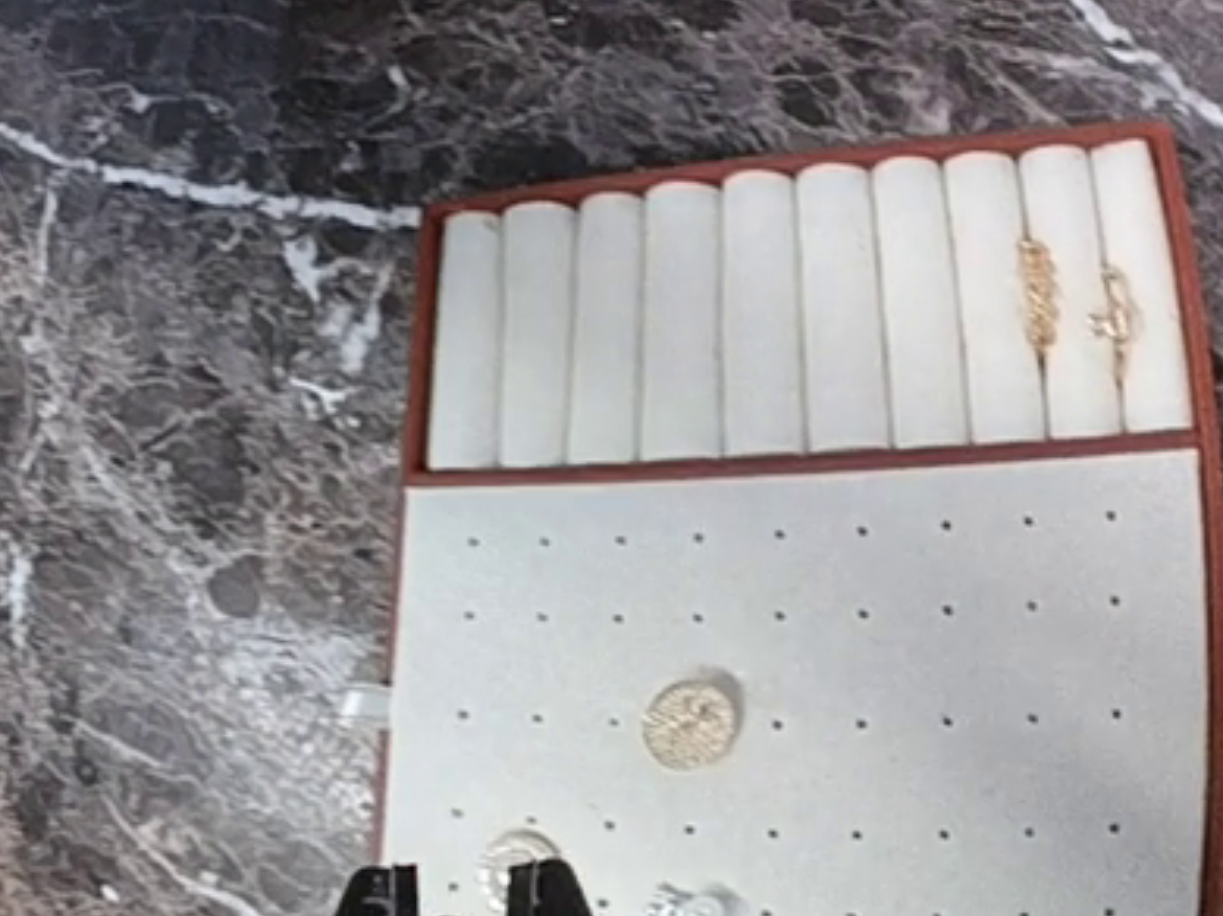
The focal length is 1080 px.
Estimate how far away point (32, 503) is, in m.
0.290
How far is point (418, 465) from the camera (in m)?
0.216
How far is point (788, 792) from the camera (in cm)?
16.4
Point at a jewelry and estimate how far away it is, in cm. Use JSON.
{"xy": [688, 719], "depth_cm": 17.3}
